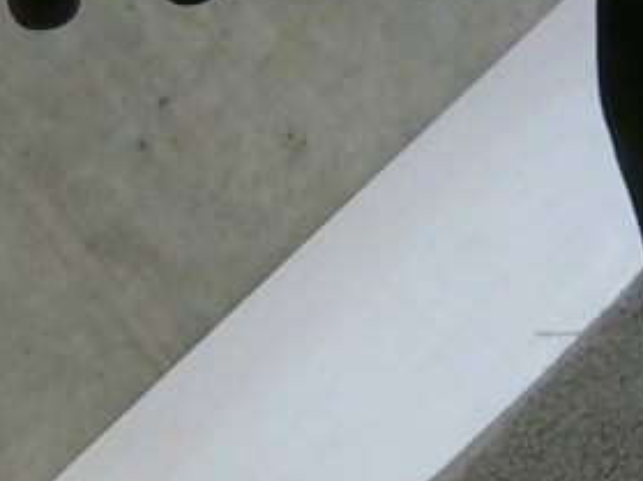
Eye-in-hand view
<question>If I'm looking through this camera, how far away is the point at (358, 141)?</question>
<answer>83.1cm</answer>
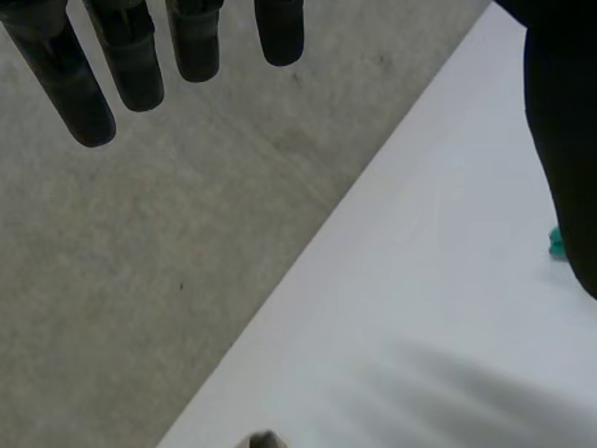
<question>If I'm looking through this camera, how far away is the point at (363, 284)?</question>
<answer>47.9cm</answer>
